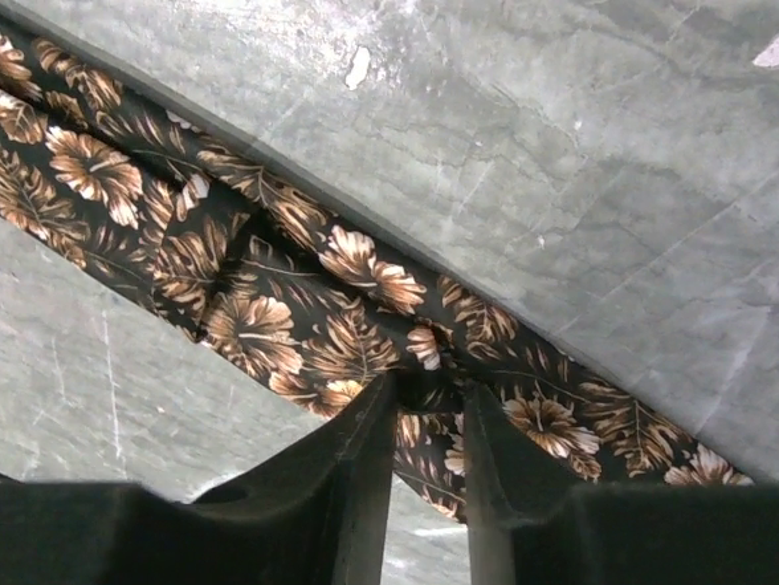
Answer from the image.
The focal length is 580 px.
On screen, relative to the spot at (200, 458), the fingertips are higher.
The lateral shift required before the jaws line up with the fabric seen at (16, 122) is 10.0 cm to the left.
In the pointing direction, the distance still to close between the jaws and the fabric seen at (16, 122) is 4.2 cm.
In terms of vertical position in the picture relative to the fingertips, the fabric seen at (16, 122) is further up.
